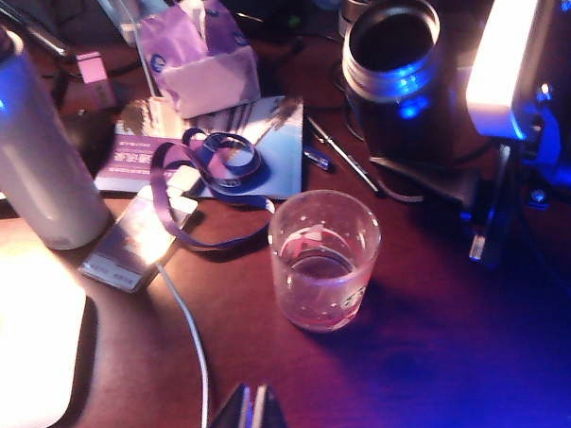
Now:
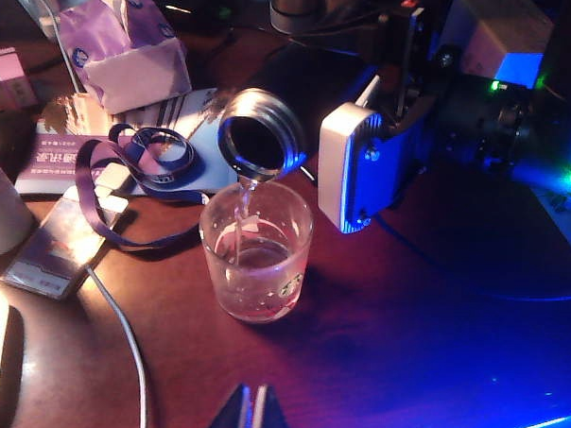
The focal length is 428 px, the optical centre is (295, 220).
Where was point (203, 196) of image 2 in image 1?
[268, 201]
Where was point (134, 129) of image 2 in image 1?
[205, 134]
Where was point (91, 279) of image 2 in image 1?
[160, 275]
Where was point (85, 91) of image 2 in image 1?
[161, 95]
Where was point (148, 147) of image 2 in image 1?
[218, 152]
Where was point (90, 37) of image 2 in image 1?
[169, 44]
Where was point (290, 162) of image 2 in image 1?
moved
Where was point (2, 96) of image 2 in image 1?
[86, 98]
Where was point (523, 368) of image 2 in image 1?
out of view
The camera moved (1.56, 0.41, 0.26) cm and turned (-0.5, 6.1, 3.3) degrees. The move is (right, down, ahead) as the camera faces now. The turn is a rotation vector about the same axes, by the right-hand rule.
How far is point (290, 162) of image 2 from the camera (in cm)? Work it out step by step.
Same point in image 1: it moved, so can't triangulate
Depth by eye ~ 25.1 cm
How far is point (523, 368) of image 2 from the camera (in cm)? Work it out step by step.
Same point in image 1: out of view, so can't triangulate
Depth by eye ~ 33.9 cm
